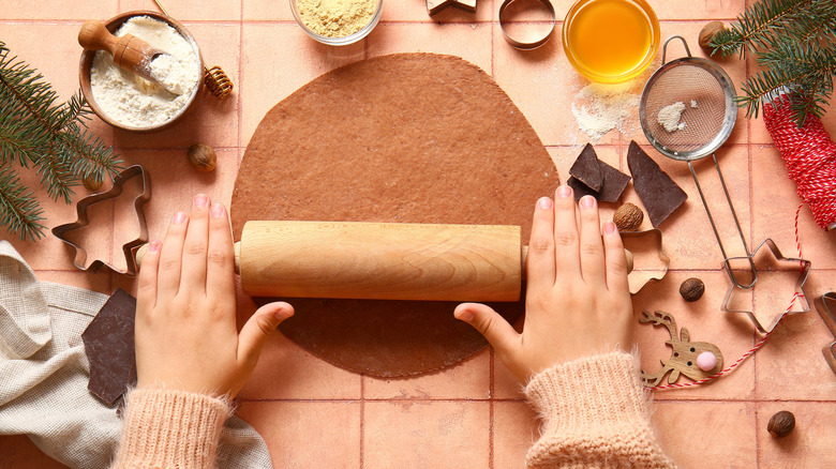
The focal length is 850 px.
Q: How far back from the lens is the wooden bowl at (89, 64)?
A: About 70.9 centimetres
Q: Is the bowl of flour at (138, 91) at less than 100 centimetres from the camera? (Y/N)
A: Y
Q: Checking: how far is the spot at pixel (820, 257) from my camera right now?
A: About 73.6 centimetres
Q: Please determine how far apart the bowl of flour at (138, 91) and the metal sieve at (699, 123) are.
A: About 47.6 centimetres
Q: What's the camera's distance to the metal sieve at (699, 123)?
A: About 73.3 centimetres
